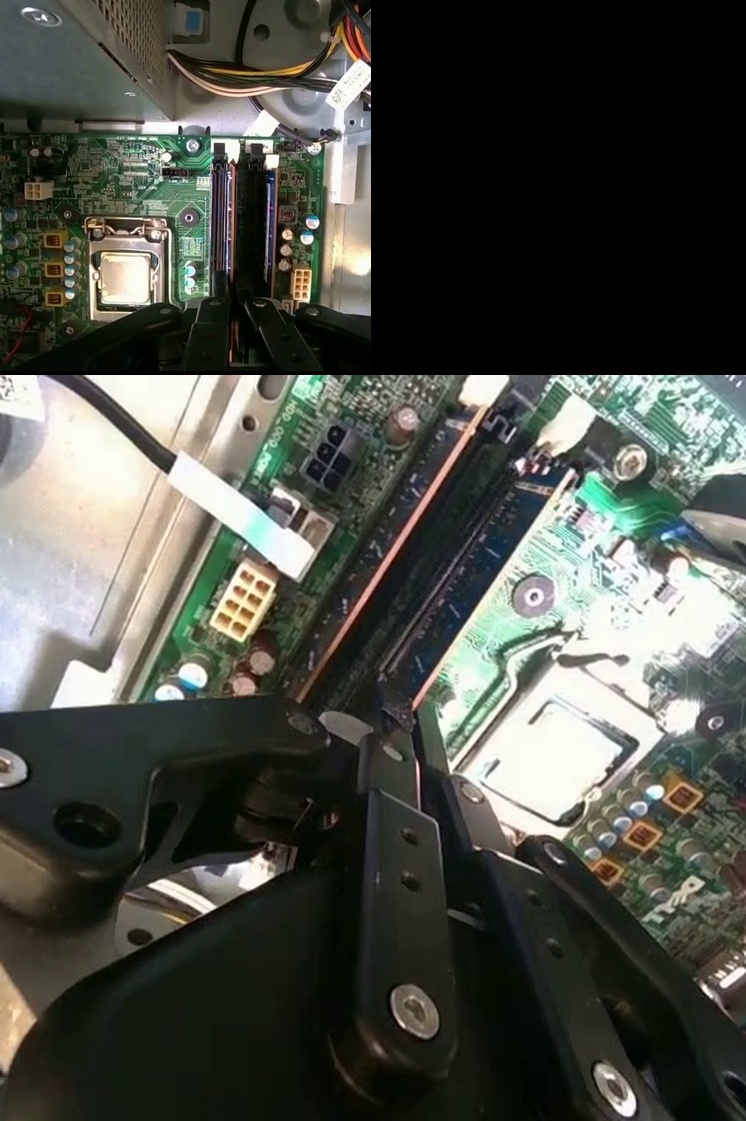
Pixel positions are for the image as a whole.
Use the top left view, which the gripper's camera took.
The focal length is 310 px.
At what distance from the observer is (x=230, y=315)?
0.370 ft

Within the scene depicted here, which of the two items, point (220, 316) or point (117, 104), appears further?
point (117, 104)

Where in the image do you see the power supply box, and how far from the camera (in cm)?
(60, 62), 8.1 cm

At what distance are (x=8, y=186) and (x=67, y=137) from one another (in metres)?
0.048

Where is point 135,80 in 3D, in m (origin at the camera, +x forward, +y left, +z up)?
(0.101, 0.016, 0.034)

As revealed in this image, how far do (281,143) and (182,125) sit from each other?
2.40 inches

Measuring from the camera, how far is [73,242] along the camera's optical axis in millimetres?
188

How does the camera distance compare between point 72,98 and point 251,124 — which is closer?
point 72,98

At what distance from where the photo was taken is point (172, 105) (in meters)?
0.179

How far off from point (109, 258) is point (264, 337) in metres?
0.121

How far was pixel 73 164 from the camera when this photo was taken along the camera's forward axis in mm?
190

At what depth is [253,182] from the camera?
162 mm

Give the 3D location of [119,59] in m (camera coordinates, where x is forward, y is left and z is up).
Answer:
(0.083, 0.018, 0.034)

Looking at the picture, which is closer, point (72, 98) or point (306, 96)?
point (72, 98)

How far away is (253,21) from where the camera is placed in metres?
0.184

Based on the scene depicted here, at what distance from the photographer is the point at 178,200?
18.6cm

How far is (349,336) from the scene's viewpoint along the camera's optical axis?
0.085 meters

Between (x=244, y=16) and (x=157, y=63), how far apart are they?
0.082m
